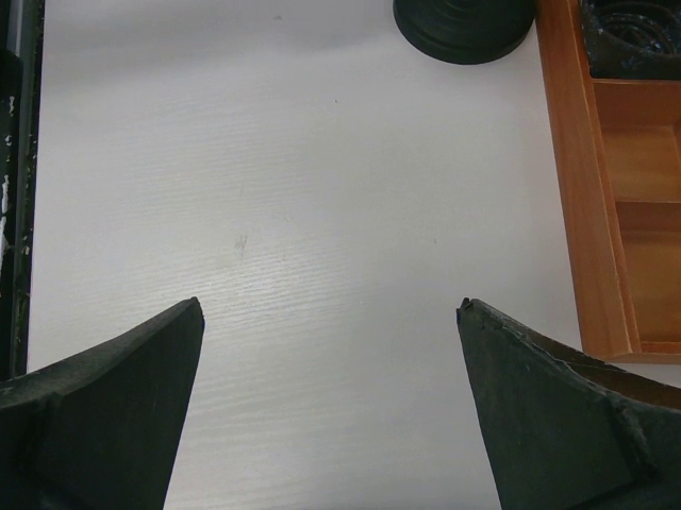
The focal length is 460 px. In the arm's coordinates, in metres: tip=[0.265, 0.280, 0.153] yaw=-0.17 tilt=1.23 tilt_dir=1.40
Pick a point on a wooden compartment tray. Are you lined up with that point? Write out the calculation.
Wooden compartment tray: at (670, 148)
Going straight down, the gripper lands at: (328, 361)
Offset right in the picture ≈ 0.245 m
Offset up in the picture ≈ 0.150 m
Picture right, in the arm's axes = (cos(yaw), sin(yaw)) = (cos(-0.17), sin(-0.17)) = (0.986, -0.169)
Picture up, in the arm's axes = (-sin(yaw), cos(yaw)) = (0.169, 0.986)
Move = offset right × picture right + offset up × picture up = 0.245 × (0.986, -0.169) + 0.150 × (0.169, 0.986) = (0.267, 0.106) m
New position = tip + move = (0.265, 0.280) + (0.267, 0.106) = (0.532, 0.386) m
Length of the move = √(0.267² + 0.106²) = 0.287 m
Lined up (within 0.02 m)? 0.287 ≥ 0.02, so no
